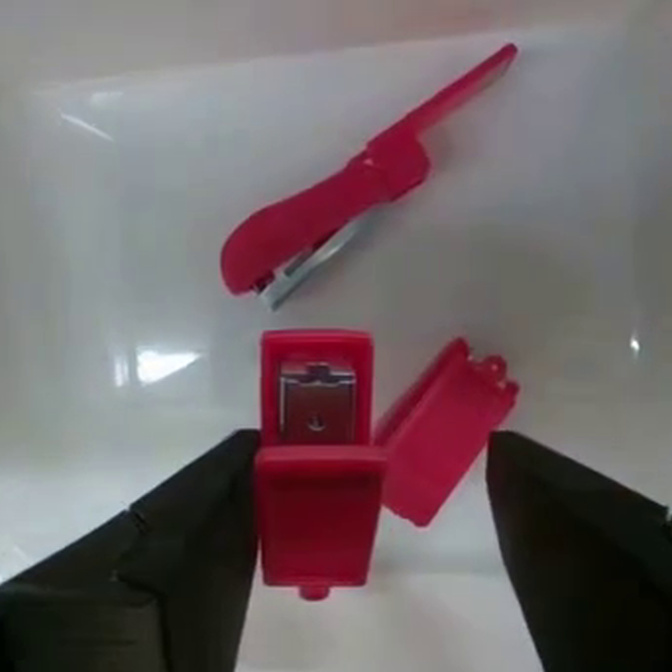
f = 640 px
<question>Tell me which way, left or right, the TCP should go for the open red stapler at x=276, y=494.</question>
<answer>The open red stapler at x=276, y=494? left.</answer>
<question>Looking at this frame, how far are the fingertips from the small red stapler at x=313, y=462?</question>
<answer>Estimated at 1.8 centimetres.</answer>
